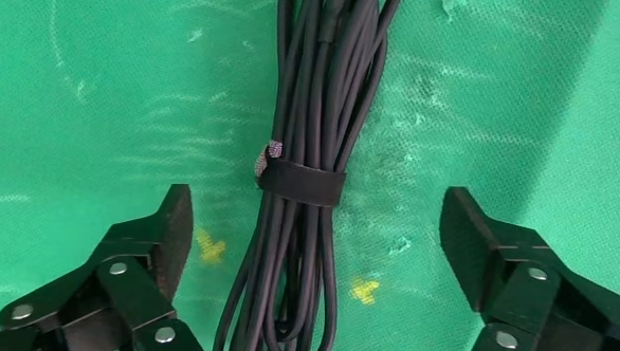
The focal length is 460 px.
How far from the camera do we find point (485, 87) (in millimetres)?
171

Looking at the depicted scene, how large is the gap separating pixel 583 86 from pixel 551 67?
0.01 meters

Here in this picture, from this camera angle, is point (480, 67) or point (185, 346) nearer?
point (185, 346)

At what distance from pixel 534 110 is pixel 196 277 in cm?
14.7

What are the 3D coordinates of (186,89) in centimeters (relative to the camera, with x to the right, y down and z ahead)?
(-4.6, -3.2, 17.1)

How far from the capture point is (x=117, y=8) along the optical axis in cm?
16.4

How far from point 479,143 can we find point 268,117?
0.263 feet

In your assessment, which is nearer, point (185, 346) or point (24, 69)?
point (185, 346)

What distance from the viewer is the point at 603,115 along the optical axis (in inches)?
6.78

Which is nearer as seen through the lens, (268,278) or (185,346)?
(185,346)

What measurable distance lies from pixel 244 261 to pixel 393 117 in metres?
0.08

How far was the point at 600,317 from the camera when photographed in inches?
4.04

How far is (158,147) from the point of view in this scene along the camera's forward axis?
0.578ft

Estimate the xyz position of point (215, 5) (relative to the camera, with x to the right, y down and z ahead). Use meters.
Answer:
(-0.034, -0.061, 0.164)

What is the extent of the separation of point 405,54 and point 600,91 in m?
0.07

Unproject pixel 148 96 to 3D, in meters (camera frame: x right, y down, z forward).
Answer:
(-0.061, -0.030, 0.172)

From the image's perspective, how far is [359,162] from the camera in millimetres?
178

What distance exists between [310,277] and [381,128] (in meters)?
0.06

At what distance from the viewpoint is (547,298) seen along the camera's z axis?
104mm

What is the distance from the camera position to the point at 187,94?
17.2 cm

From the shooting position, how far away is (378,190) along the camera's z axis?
180 mm
